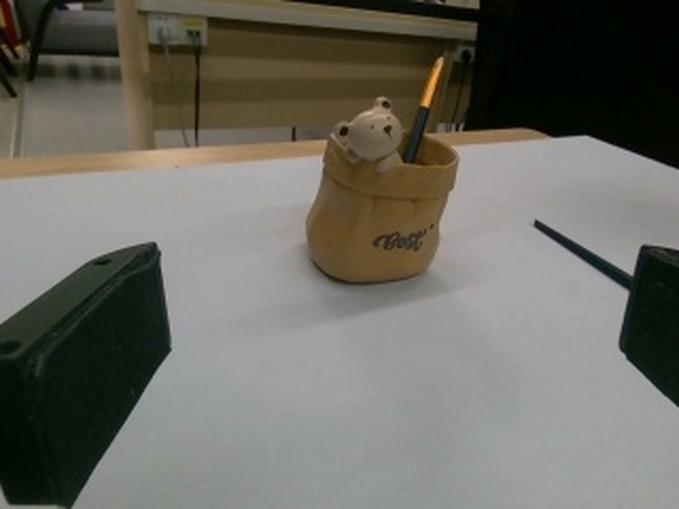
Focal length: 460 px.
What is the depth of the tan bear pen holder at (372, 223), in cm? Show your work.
Real size ~ 7.0 cm
Edge pixels: (320, 191), (437, 222)
Size in the image = sqrt((437 - 320)**2 + (222 - 191)**2) = 121 px
Depth = focal length * real size / size in the image = 460 * 7.0 / 121 = 26.6 cm
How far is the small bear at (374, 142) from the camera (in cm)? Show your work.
Real size ~ 3.2 cm
Edge pixels: (360, 112), (388, 169)
Size in the image = sqrt((388 - 360)**2 + (169 - 112)**2) = 64 px
Depth = focal length * real size / size in the image = 460 * 3.2 / 64 = 23.0 cm
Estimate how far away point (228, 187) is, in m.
0.372
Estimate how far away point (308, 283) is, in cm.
27.4
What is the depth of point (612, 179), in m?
0.523
